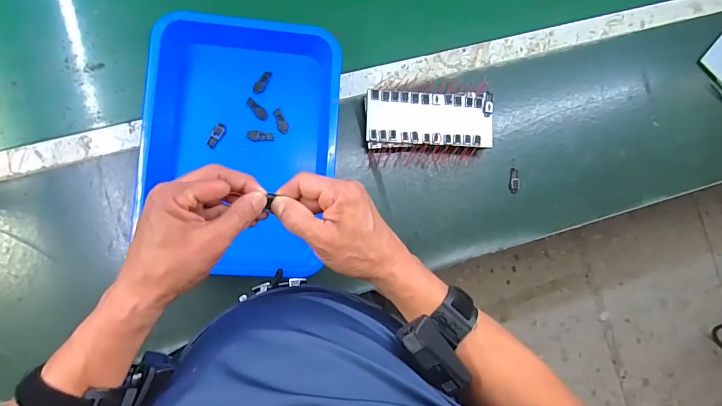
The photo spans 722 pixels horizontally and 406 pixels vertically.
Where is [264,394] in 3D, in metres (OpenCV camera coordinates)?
(-0.069, 0.137, 0.290)

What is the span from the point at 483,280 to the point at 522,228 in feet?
2.65

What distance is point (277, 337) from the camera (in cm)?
33.1

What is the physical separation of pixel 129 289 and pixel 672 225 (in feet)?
5.78

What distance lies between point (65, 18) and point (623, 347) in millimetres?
2066

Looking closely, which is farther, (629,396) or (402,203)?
(629,396)

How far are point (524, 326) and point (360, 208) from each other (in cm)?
129.6

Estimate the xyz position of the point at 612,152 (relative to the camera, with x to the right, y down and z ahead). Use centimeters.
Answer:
(42.8, -8.6, 69.5)

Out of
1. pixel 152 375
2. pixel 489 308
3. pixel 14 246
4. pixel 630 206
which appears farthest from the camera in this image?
pixel 489 308

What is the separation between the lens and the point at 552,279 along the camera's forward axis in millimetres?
1451

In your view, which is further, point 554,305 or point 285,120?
point 554,305

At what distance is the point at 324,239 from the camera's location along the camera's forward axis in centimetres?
35.8

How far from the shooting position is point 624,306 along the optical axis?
4.826 feet

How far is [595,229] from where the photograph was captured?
4.862 ft

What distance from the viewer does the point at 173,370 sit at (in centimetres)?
35.2

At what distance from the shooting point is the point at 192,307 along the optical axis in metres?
0.58

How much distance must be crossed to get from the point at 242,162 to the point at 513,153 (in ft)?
1.43

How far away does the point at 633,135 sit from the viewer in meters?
0.70

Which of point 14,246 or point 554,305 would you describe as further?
point 554,305

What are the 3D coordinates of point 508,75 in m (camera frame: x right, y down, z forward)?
(0.246, -0.212, 0.679)

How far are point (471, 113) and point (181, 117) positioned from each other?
0.44 m

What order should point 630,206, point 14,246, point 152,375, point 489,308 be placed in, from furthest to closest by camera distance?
point 489,308
point 630,206
point 14,246
point 152,375

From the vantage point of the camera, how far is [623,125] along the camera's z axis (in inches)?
27.50
